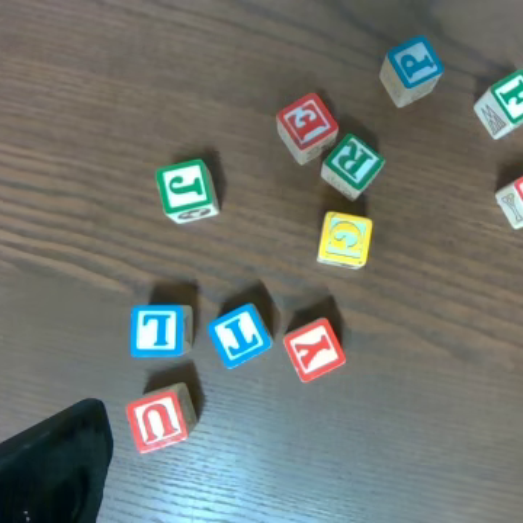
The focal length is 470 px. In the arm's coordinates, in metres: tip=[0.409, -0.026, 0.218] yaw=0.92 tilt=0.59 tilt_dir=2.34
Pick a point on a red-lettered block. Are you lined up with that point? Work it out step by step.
Red-lettered block: at (314, 347)
Going straight down, the gripper lands at: (297, 356)
Gap right in the image ≈ 0.010 m
Gap up in the image ≈ 0.005 m
Image right, in the arm's axes = (cos(yaw), sin(yaw)) = (cos(0.92), sin(0.92)) = (0.606, 0.796)
Image up, in the arm's axes = (-sin(yaw), cos(yaw)) = (-0.796, 0.606)
Move = gap right × image right + gap up × image up = 0.010 × (0.606, 0.796) + 0.005 × (-0.796, 0.606) = (0.002, 0.011) m
New position = tip + move = (0.409, -0.026) + (0.002, 0.011) = (0.411, -0.015) m
Distance to move = √(0.002² + 0.011²) = 0.011 m
Lined up (within 0.02 m)? 0.011 < 0.02, so yes
